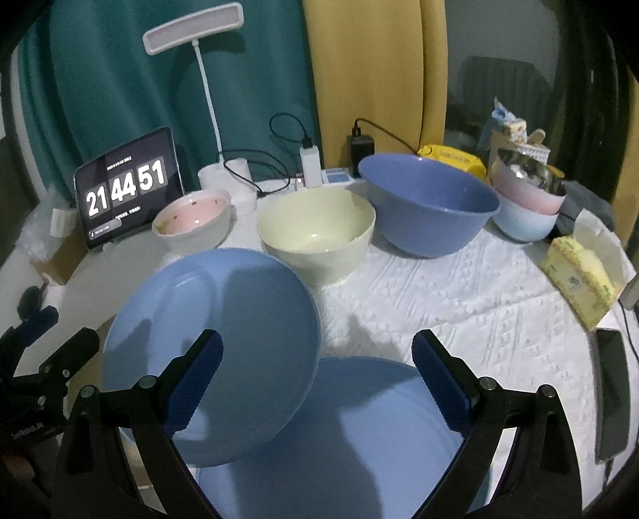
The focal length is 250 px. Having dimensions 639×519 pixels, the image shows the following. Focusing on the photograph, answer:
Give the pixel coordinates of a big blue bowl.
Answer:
[429, 204]

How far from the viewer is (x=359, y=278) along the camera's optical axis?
0.836 feet

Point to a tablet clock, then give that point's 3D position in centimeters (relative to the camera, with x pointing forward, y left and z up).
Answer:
(128, 188), at (34.2, 34.7, 13.3)

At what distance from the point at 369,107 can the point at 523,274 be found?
333 millimetres

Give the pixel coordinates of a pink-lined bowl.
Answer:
[194,224]

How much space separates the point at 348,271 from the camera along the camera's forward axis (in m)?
0.236

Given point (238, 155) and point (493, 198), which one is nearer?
point (493, 198)

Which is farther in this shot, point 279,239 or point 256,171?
point 256,171

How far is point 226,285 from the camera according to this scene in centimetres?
21.3

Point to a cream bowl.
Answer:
[316,236]

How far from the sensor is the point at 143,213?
361mm

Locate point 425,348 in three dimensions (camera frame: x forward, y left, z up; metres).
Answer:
(0.091, -0.046, -0.037)

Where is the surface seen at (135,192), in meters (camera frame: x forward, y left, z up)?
(0.348, 0.331, 0.124)

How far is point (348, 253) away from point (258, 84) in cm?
33.2

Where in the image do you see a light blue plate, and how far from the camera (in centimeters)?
(229, 343), 18.2 centimeters

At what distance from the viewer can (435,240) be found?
21.4cm

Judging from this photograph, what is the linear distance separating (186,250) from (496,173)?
0.410 metres

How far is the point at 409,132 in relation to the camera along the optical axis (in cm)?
36.7

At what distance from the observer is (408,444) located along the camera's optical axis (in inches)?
4.77

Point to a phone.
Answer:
(611, 391)

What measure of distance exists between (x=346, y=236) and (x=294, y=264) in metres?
0.097

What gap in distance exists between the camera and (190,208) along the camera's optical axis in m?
0.340
